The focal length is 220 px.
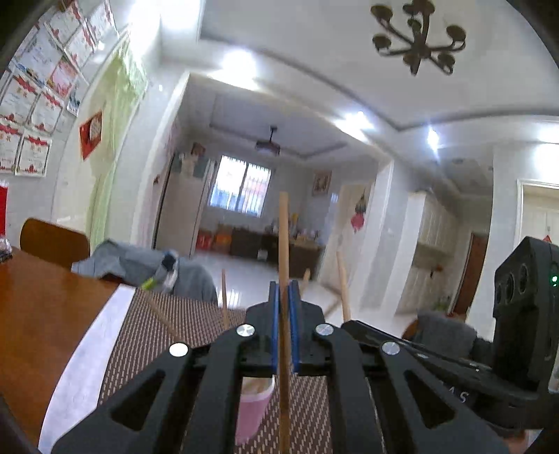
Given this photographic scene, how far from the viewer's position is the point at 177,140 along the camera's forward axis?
3028 mm

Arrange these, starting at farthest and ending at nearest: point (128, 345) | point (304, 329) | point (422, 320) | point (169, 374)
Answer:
1. point (422, 320)
2. point (128, 345)
3. point (304, 329)
4. point (169, 374)

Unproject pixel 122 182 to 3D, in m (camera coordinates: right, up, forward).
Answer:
(-1.584, 0.502, 1.662)

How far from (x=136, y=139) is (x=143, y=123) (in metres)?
0.186

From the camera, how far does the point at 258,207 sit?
4.901m

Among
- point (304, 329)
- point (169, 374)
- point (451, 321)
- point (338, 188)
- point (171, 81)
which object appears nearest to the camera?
point (169, 374)

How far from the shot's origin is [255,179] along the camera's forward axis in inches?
188.52

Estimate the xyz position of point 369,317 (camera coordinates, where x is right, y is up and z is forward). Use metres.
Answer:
(1.247, -1.195, 2.715)

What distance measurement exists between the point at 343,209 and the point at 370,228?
0.858 m

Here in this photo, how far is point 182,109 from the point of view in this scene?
2589mm

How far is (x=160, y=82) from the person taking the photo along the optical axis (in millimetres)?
1601

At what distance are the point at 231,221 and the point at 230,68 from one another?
3.351m

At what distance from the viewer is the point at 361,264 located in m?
3.085

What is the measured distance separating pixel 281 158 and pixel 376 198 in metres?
2.564

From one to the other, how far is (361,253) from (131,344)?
3.234m

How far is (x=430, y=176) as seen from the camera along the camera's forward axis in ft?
10.167

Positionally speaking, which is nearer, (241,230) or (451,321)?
(451,321)

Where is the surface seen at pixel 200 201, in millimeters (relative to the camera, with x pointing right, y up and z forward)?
(-1343, 532, 3375)

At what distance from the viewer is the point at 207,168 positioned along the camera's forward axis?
332.7cm

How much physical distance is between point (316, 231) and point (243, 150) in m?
2.420

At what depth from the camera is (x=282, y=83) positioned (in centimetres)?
197.9

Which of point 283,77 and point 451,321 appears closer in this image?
point 451,321

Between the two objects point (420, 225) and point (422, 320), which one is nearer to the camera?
point (422, 320)
